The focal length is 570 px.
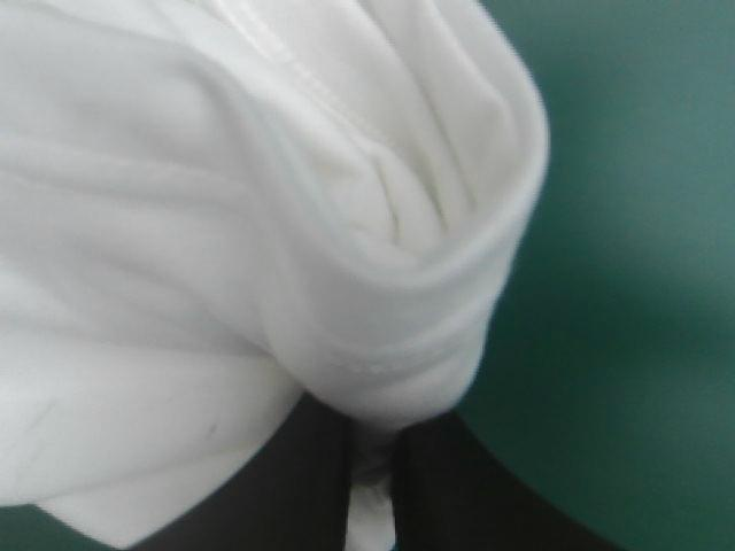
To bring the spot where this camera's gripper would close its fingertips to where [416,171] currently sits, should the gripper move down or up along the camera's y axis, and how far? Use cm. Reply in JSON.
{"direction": "up", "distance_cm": 4.8}

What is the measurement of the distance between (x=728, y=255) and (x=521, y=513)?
0.221 feet

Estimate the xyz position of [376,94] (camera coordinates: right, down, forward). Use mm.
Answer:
(2, -32, 119)

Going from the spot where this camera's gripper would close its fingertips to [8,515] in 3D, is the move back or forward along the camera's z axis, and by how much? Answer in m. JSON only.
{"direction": "forward", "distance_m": 0.041}

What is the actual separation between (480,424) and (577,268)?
41 mm

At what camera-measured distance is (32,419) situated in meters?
0.134

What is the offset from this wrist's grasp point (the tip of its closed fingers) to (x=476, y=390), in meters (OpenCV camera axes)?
(0.023, -0.001, 0.004)

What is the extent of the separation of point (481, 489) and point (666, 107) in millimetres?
75

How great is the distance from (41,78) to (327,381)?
95 mm

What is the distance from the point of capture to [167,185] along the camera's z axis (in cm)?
12.9

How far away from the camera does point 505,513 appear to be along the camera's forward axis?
0.219 feet

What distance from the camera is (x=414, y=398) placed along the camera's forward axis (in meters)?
0.098

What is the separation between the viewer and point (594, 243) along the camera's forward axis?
0.367ft

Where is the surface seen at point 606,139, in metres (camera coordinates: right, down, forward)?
(0.045, -0.020, 0.107)

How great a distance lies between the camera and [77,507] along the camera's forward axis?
0.141m

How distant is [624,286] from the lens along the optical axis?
4.45 inches

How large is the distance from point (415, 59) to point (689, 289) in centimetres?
7.0

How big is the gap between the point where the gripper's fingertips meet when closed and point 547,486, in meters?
0.045

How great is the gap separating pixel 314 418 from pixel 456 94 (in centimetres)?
6.7

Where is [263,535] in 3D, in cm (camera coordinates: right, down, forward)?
(-1.1, 3.0, 6.1)

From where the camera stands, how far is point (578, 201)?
11.1cm

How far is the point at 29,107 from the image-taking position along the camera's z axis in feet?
0.432
